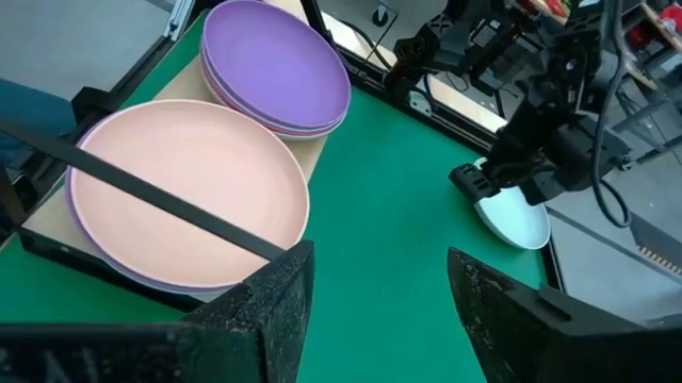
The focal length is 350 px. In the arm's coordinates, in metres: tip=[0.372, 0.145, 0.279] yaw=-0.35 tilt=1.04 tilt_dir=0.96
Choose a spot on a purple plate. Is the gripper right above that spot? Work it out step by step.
Purple plate: pixel (273, 60)
Where the gripper would land: (232, 374)
Offset right in the picture ≈ -0.030 m (measured parallel to the ground, though from here the point appears right of the landing spot)
Offset up in the picture ≈ 0.344 m
Picture right, in the arm's axes = (cos(yaw), sin(yaw)) = (cos(-0.35), sin(-0.35)) = (0.939, -0.343)
Picture up, in the arm's axes = (-sin(yaw), cos(yaw)) = (0.343, 0.939)
Move = offset right × picture right + offset up × picture up = -0.030 × (0.939, -0.343) + 0.344 × (0.343, 0.939) = (0.090, 0.333) m
Target = tip + move = (0.372, 0.145) + (0.090, 0.333) = (0.462, 0.478) m
Distance to move = √(0.090² + 0.333²) = 0.345 m
Lined up (within 0.02 m)? 0.345 ≥ 0.02, so no
